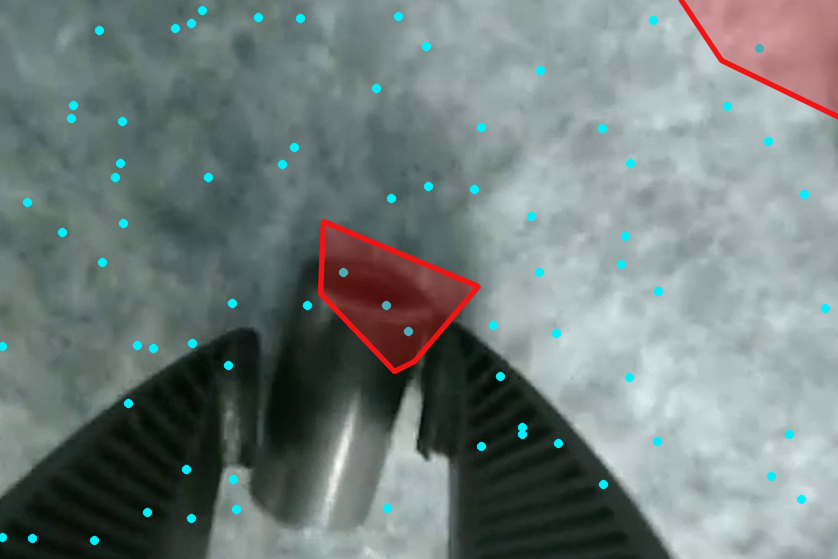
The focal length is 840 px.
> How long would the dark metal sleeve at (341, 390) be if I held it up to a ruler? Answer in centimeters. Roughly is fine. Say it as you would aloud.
four centimetres
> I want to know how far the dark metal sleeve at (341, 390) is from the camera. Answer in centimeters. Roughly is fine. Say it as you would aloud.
eleven centimetres
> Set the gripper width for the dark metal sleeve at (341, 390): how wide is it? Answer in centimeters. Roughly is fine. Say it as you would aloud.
two centimetres
